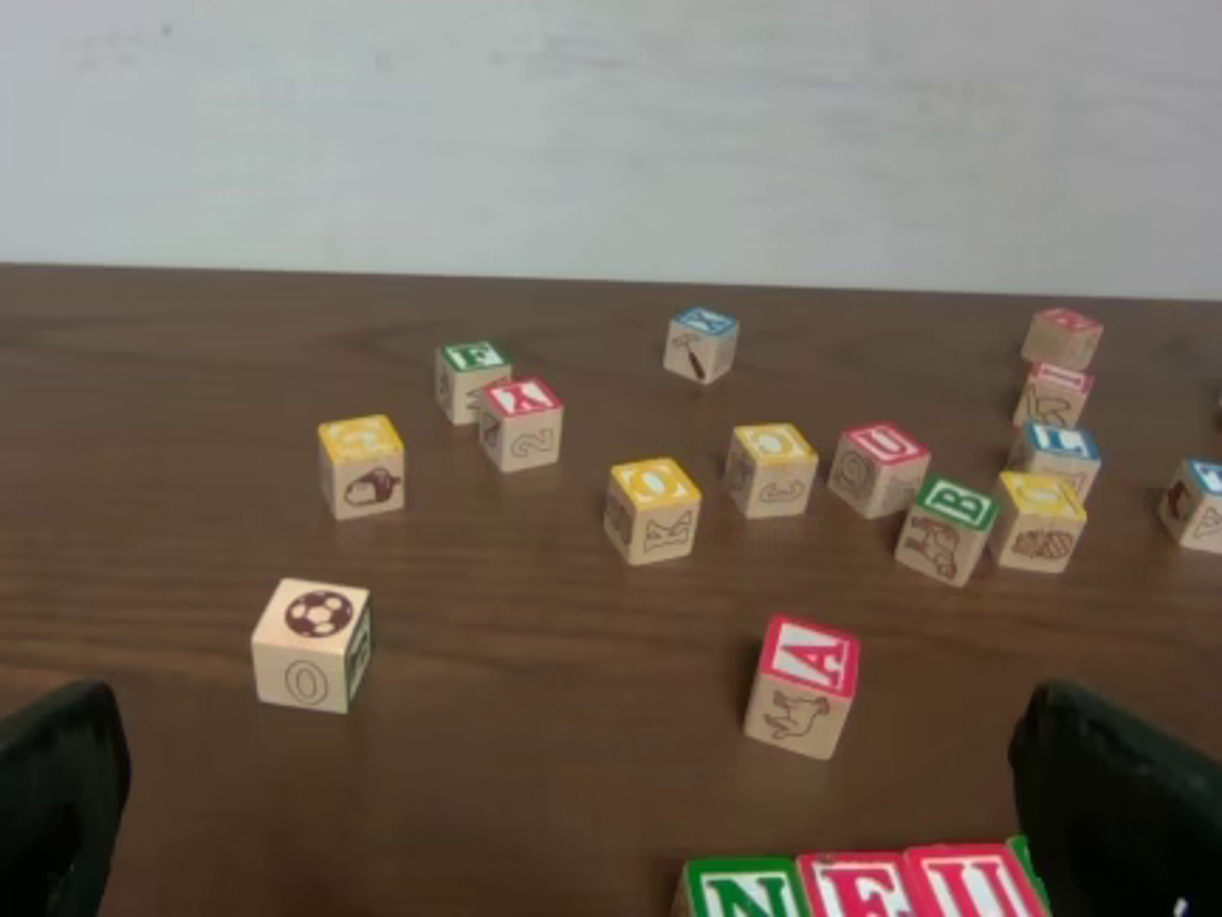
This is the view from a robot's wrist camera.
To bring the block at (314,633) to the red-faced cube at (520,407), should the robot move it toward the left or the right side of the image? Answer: right
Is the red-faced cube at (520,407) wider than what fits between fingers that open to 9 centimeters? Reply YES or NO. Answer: NO
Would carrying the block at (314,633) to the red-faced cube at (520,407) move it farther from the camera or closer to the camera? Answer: farther
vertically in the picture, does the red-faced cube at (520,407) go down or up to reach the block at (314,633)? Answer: down
